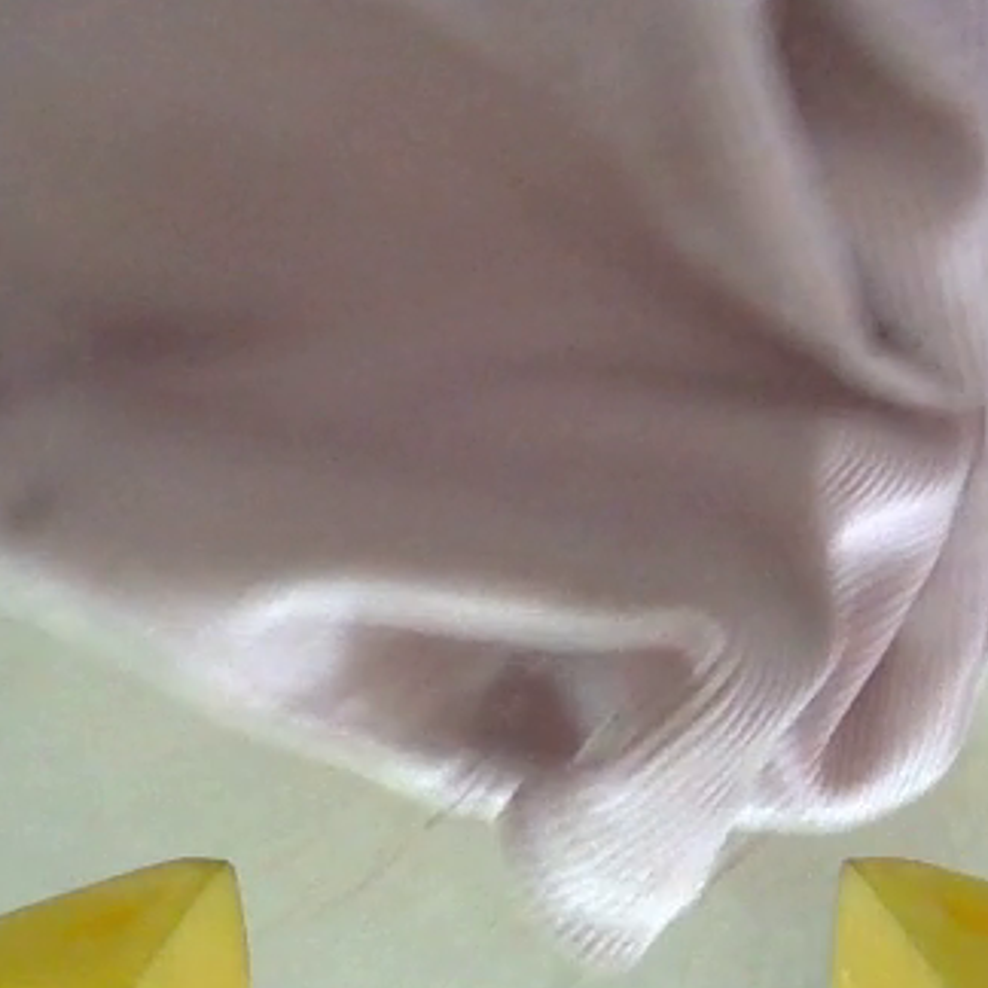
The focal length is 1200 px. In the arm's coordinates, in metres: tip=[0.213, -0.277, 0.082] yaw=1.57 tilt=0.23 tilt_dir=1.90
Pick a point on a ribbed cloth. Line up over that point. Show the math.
Ribbed cloth: pixel (596, 254)
Going straight down, the gripper lands at: (432, 603)
Error right in the image ≈ 0.022 m
Error up in the image ≈ 0.039 m
Image right, in the arm's axes = (cos(yaw), sin(yaw)) = (cos(1.57), sin(1.57)) = (0.001, 1.000)
Image up, in the arm's axes = (-sin(yaw), cos(yaw)) = (-1.000, 0.001)
Move = error right · image right + error up · image up = 0.022 · (0.001, 1.000) + 0.039 · (-1.000, 0.001) = (-0.039, 0.022) m
New position = tip + move = (0.213, -0.277) + (-0.039, 0.022) = (0.174, -0.255) m
Distance to move = √((-0.039)² + 0.022²) = 0.045 m
Lined up to begin with (within 0.02 m)? 0.045 ≥ 0.02, so no
